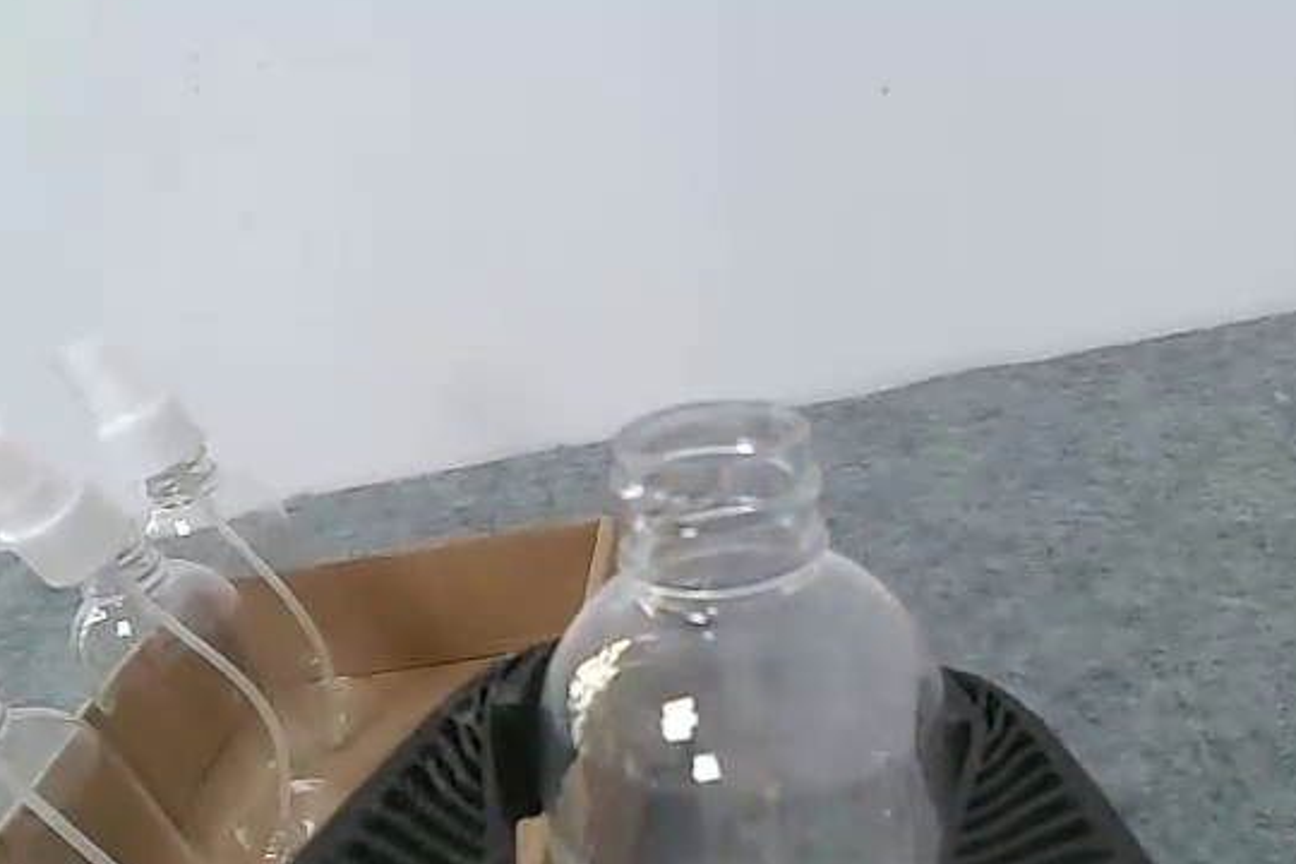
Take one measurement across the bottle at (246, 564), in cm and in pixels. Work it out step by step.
Real span ≈ 13.8 cm
Endpoints: (87, 340), (347, 706)
Span in pixels = √((347 − 87)² + (706 − 340)²) = 449 px
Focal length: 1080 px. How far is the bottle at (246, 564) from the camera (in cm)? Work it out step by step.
Distance from the camera = focal length × real span / span in pixels = 1080 × 13.8 / 449 = 33.2 cm
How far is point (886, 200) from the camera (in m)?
0.46
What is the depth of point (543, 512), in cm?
46.5
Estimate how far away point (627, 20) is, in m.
0.42
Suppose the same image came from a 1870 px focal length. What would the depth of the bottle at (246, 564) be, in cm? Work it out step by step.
Distance from the camera = focal length × real span / span in pixels = 1870 × 13.8 / 449 = 57.5 cm
